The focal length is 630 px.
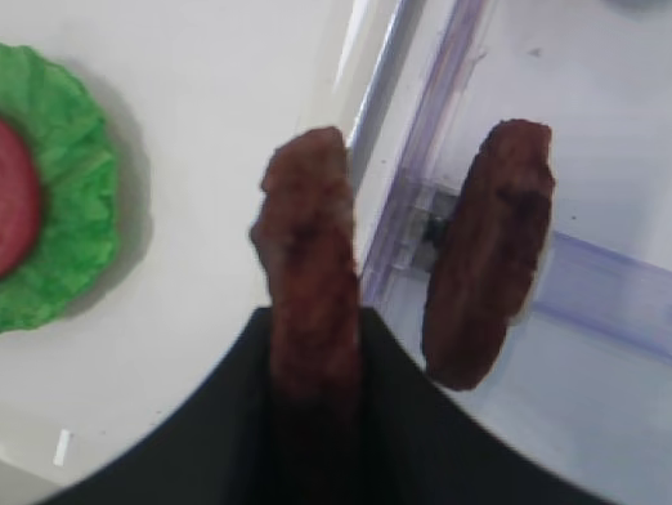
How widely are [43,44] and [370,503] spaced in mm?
252

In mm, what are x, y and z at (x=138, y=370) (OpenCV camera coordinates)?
(-87, 51, 277)

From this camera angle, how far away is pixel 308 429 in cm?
9.0

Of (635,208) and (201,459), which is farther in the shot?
(635,208)

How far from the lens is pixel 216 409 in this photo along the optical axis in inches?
3.24

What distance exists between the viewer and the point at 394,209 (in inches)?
10.35

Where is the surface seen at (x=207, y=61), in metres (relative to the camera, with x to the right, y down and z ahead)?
(-0.054, -0.080, 0.259)

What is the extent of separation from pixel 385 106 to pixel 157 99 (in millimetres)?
97

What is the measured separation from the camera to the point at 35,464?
0.283 metres

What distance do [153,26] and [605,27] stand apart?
183 millimetres

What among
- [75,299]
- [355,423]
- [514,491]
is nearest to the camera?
[514,491]

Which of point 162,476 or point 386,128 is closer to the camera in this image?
point 162,476

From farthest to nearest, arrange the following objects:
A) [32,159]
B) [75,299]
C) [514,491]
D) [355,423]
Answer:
1. [75,299]
2. [32,159]
3. [355,423]
4. [514,491]

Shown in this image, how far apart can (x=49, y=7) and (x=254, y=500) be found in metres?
0.260

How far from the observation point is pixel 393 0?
0.825ft

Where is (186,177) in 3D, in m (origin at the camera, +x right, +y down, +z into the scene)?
(-0.064, -0.032, 0.266)

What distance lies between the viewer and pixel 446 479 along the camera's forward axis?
6.6 centimetres

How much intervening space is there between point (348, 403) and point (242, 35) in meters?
0.205

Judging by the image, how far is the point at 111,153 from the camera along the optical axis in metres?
0.244

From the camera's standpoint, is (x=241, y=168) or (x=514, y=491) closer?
(x=514, y=491)

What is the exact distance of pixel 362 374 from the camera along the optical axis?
9.3 centimetres

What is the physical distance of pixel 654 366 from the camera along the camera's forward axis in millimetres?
262

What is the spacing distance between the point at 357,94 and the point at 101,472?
21.2 centimetres
